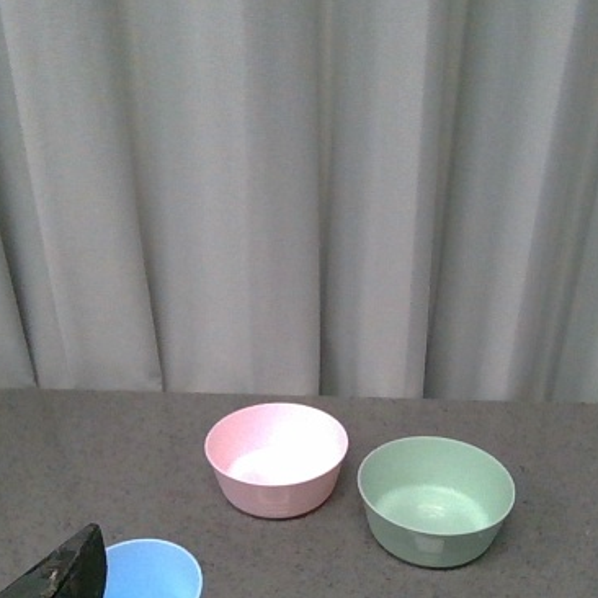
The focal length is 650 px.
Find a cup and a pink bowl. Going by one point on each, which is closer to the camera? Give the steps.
Cup: pixel (162, 567), depth: about 39.9 cm
Pink bowl: pixel (275, 453), depth: about 60.4 cm
Depths: 39.9 < 60.4
Closer to the camera: cup
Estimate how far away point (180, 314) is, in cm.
68.0
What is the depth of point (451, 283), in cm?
67.5
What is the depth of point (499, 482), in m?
0.51
